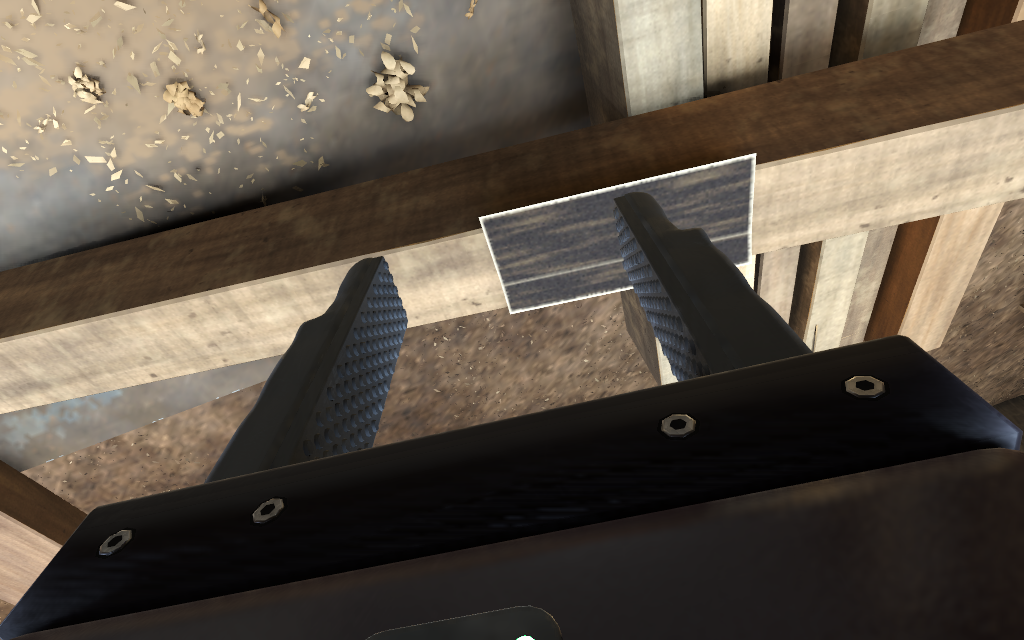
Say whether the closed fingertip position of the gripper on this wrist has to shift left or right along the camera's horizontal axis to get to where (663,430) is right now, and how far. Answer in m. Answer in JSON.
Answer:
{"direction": "right", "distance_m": 0.019}

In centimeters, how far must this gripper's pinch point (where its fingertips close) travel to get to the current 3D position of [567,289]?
12.6

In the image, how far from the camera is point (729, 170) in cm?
26.4

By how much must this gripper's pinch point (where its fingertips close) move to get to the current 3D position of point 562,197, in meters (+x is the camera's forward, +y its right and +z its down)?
(0.098, 0.026, -0.040)

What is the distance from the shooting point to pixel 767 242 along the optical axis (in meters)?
0.295

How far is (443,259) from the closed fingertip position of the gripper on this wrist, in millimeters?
111

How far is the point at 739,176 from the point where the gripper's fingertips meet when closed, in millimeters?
140

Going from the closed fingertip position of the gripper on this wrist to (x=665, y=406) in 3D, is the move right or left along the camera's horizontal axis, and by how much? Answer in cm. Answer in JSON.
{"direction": "right", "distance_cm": 2.0}

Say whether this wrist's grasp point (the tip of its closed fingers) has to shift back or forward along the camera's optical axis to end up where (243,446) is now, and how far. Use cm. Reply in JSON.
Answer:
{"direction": "back", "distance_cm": 7.8}

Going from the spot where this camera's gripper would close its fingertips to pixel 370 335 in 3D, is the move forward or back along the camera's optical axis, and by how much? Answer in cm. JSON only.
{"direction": "back", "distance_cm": 3.1}

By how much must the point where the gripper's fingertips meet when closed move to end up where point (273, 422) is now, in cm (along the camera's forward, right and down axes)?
(-7.4, -4.2, 3.7)

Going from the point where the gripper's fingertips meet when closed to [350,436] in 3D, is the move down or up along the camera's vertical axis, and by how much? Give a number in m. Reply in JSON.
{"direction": "down", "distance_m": 0.043}

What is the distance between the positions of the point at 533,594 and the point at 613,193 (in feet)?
0.772

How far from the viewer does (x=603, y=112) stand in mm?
365

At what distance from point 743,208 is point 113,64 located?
0.332 metres

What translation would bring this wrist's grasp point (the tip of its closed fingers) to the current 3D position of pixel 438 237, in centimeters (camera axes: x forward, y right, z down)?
(9.9, -3.3, -2.1)

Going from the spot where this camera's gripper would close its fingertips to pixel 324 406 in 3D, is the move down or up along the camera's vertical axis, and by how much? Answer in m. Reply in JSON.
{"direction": "down", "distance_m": 0.035}

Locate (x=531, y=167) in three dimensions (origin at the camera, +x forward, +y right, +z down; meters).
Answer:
(0.307, 0.010, -0.079)

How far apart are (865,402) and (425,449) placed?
0.051 metres

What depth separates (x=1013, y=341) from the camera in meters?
2.201
